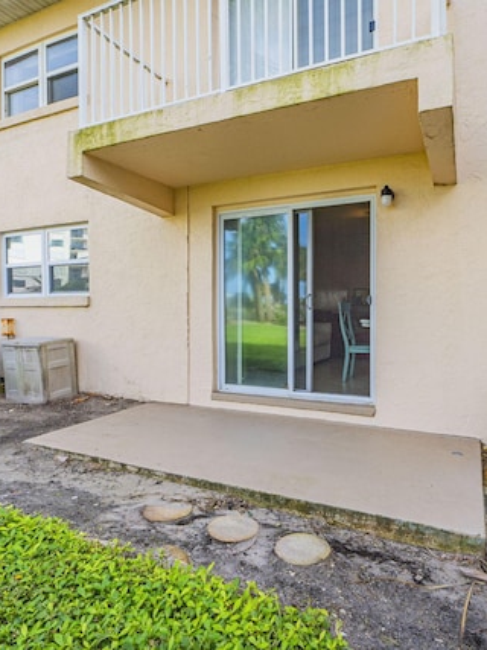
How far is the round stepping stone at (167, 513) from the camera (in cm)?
284.8
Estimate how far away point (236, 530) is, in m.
2.645
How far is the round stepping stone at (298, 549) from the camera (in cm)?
243.8
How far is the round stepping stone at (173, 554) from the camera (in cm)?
233.4
